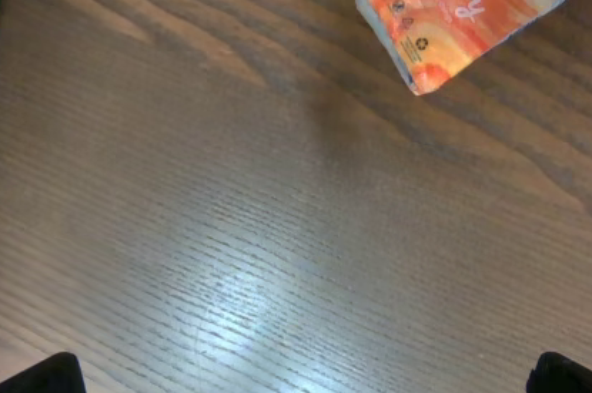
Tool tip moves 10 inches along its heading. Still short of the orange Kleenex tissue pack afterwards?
No
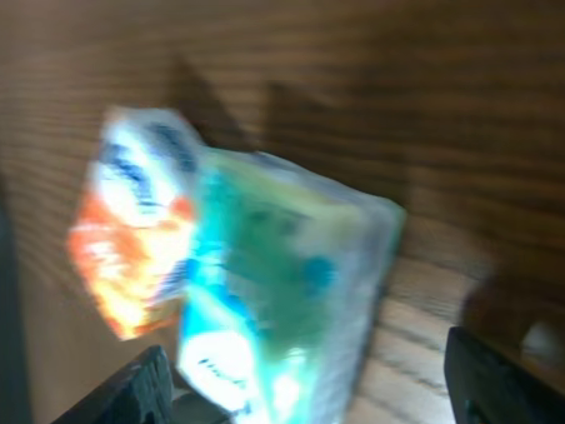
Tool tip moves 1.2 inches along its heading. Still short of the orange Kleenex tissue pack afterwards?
Yes
